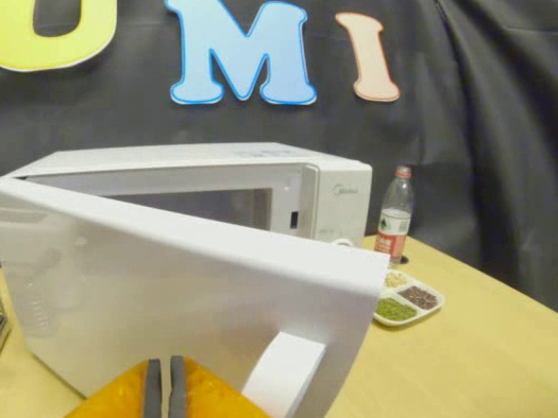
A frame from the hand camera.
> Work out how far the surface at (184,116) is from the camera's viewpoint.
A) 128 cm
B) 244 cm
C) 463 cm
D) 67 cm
D) 67 cm
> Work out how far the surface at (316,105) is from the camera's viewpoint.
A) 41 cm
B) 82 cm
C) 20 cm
B) 82 cm
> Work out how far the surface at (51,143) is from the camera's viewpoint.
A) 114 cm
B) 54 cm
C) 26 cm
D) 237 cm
B) 54 cm
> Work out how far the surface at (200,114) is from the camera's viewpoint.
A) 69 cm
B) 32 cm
A) 69 cm
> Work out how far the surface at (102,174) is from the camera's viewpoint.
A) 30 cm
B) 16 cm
A) 30 cm
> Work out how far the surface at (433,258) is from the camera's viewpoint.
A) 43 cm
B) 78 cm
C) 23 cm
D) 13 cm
B) 78 cm
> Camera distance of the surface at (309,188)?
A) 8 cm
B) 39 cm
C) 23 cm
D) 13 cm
B) 39 cm
